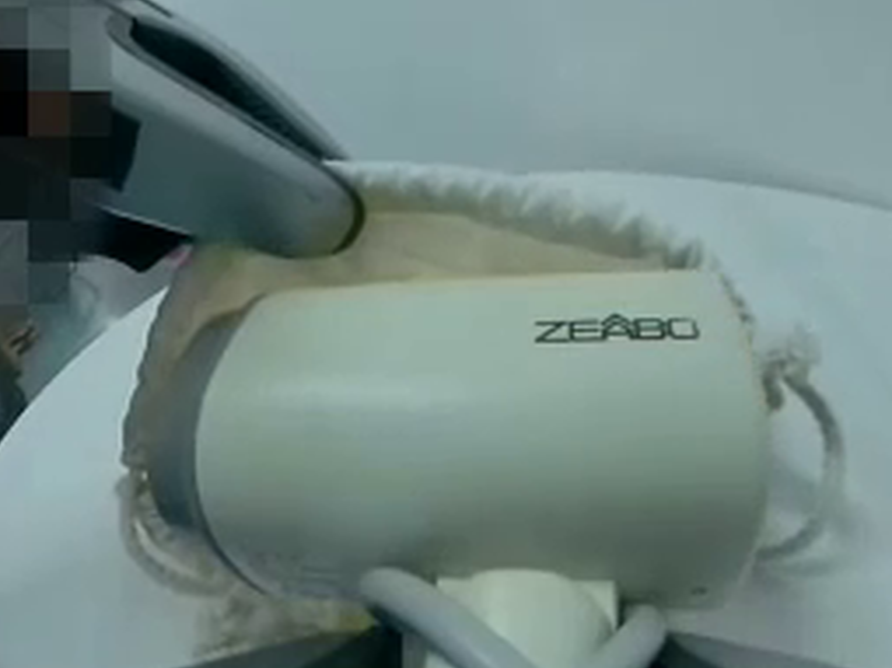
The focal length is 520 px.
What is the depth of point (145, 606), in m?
0.180
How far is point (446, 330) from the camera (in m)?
0.093
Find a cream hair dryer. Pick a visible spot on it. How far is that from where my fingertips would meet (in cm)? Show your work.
Where the fingertips would meet: pixel (492, 624), depth ≈ 10.7 cm
Cream hair dryer: pixel (456, 414), depth ≈ 8.7 cm
Ahead = object depth - fingertip depth = 8.7 - 10.7 = -2.0 cm
Right of the fingertips ≈ -0.4 cm
Down from the fingertips ≈ -4.7 cm
Straight-line distance = √(ahead² + right² + down²) = √((-2.0)² + (-0.4)² + (-4.7)²) = 5.1 cm
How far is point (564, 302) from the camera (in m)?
0.095
